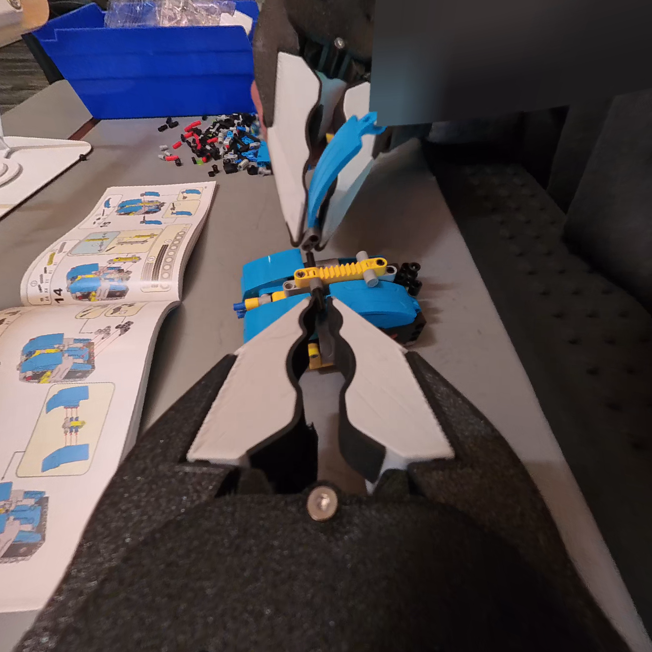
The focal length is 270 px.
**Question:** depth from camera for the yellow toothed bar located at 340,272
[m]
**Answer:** About 0.16 meters.

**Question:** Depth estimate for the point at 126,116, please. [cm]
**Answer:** Looks like 44 centimeters.

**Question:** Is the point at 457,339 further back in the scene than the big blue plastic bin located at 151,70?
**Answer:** no

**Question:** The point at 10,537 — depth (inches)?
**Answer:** Estimated at 5 inches.

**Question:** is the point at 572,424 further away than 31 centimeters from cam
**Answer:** no

